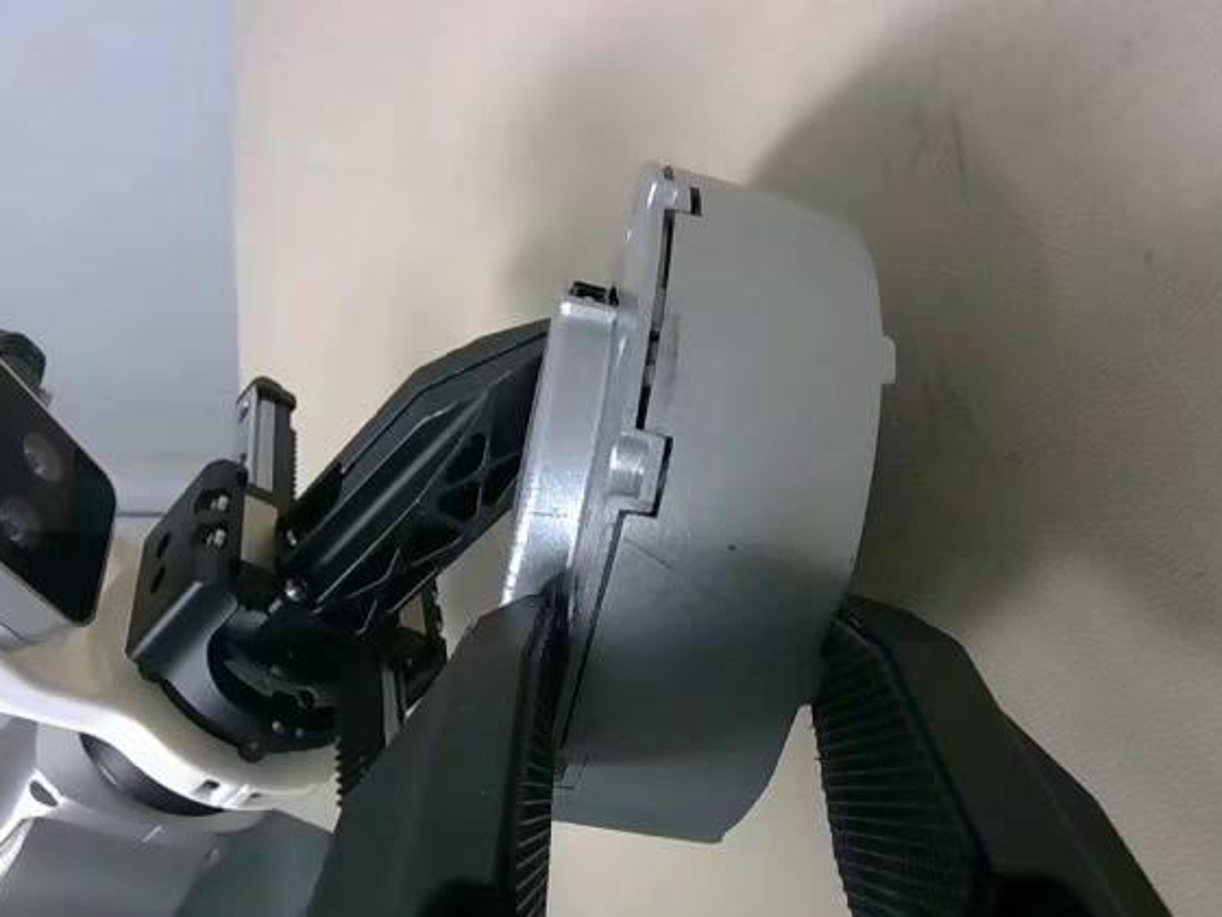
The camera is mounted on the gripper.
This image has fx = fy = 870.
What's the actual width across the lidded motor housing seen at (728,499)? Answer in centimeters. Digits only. 3.6
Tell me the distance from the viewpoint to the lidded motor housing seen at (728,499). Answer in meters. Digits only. 0.081
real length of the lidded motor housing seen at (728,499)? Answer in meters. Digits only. 0.073
